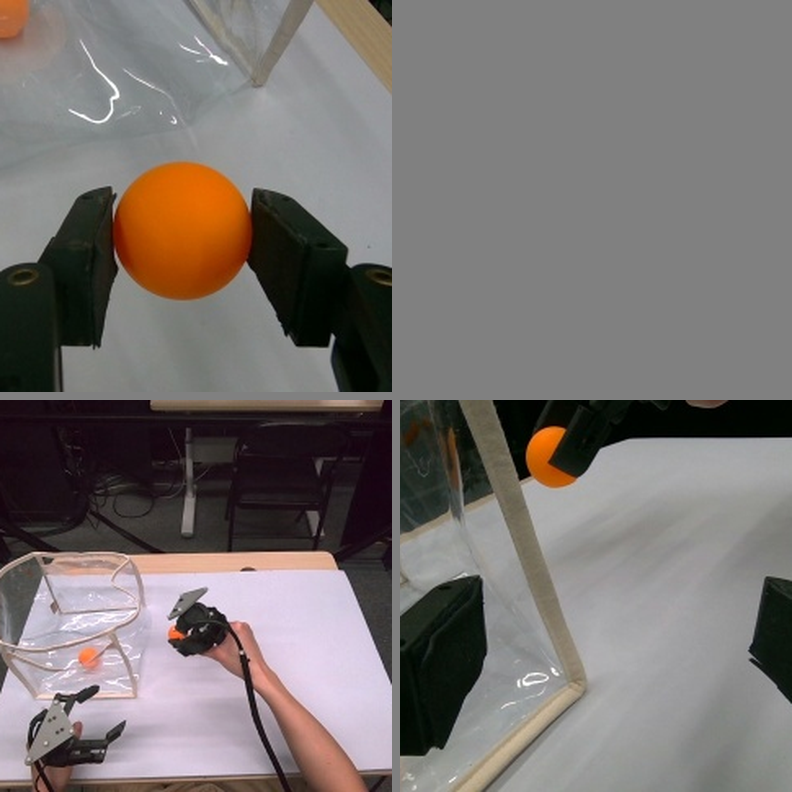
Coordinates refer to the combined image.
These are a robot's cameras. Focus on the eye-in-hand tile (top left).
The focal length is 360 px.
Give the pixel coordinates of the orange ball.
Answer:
[183,229]

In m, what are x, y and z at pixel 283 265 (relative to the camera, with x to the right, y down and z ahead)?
(0.018, 0.014, 0.076)

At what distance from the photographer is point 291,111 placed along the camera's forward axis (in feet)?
0.890

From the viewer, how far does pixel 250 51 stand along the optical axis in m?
0.282

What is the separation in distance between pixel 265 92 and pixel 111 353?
0.678ft

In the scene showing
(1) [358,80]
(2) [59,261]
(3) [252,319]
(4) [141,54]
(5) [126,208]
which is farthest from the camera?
(1) [358,80]

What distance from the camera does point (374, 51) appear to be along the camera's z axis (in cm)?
36.1

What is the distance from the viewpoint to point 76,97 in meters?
0.222

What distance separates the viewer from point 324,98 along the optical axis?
28.7cm

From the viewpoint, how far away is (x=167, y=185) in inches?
3.26

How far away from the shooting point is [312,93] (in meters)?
0.285

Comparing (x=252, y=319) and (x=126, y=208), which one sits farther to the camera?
(x=252, y=319)

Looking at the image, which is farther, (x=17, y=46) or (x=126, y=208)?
(x=17, y=46)

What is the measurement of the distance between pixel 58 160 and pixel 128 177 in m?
0.043

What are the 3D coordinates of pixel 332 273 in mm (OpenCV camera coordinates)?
(25, 14, 69)

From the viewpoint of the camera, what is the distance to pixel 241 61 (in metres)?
0.274

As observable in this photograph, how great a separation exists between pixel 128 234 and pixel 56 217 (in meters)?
0.123

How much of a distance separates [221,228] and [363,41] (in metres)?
0.357
